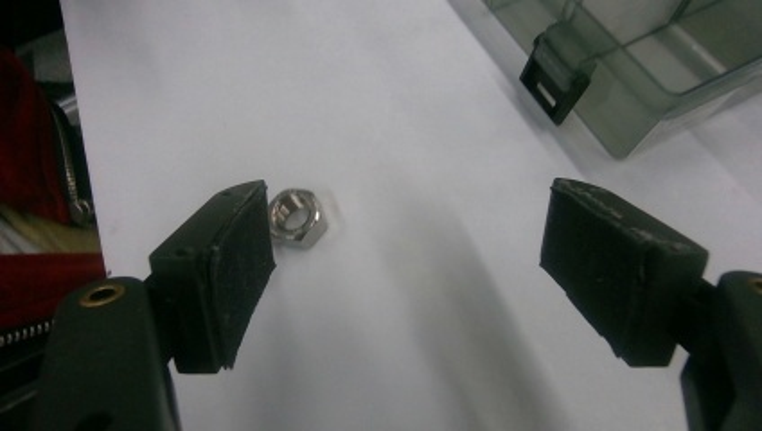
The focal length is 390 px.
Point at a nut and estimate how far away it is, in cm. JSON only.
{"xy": [297, 218], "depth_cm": 15.9}
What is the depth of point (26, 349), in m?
0.161
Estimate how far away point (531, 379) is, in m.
0.127
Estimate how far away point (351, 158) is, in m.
0.168
